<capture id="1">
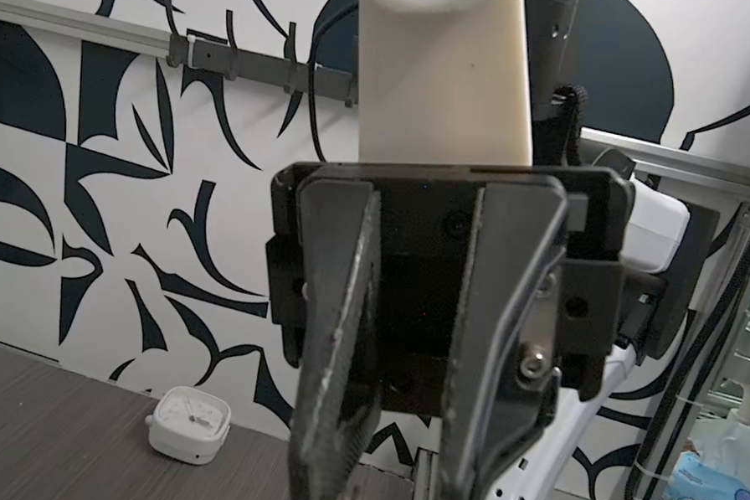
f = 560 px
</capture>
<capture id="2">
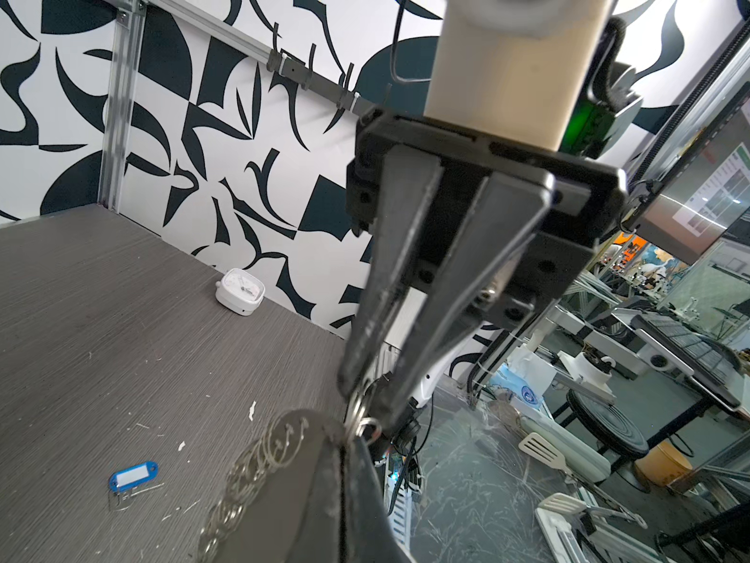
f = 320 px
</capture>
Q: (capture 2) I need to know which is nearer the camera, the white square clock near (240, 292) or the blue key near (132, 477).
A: blue key
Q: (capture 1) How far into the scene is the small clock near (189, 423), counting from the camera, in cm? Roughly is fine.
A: 70
